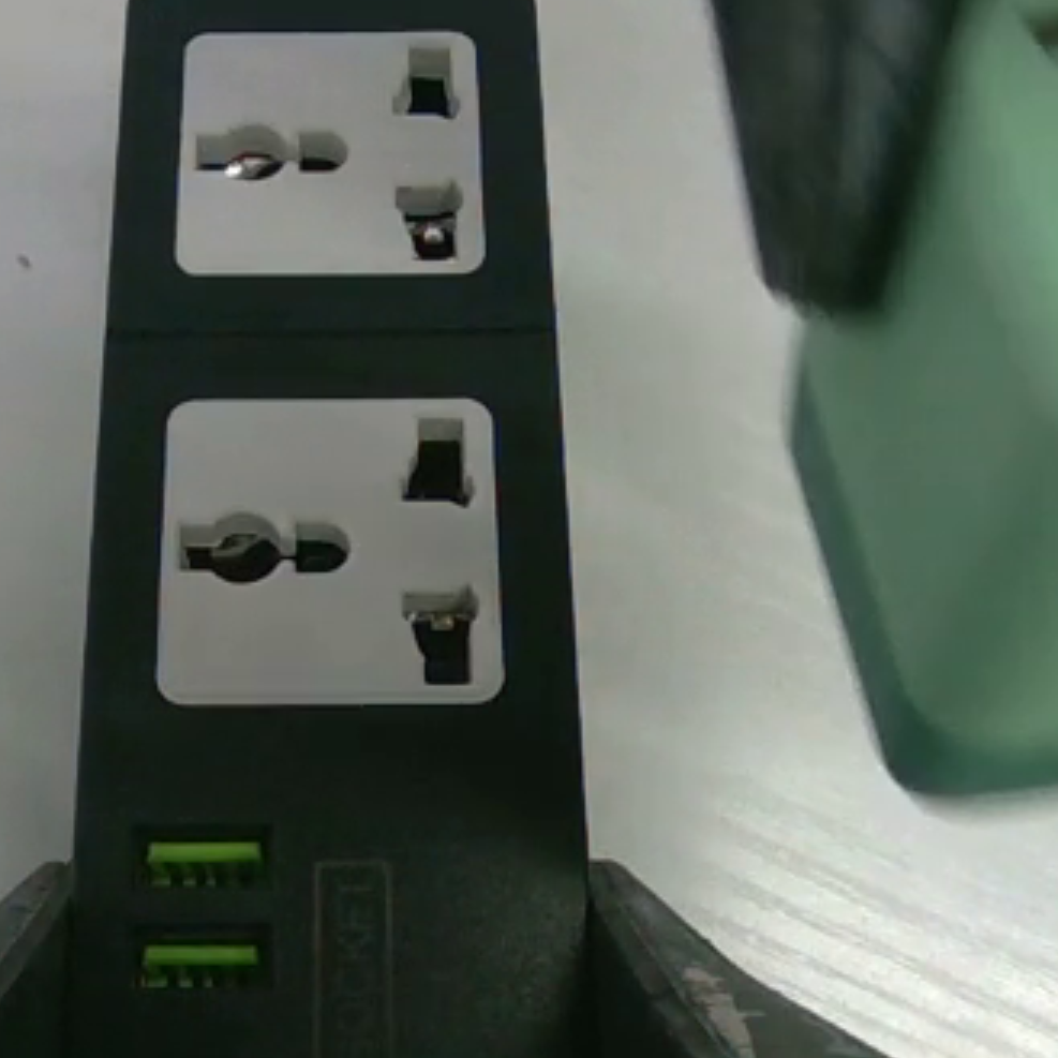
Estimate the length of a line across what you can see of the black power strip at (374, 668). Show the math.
Actual size ≈ 4.7 cm
Edge pixels: (85, 668), (574, 668)
Size in pixels = 574 - 85 = 489 px
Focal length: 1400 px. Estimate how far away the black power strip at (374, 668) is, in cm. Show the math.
Depth = focal length * actual size / size in pixels = 1400 * 4.7 / 489 = 13.5 cm
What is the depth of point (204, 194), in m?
0.151
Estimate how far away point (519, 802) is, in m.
0.130
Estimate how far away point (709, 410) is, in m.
0.191
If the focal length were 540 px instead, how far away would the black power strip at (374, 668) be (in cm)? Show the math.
Depth = focal length * actual size / size in pixels = 540 * 4.7 / 489 = 5.2 cm
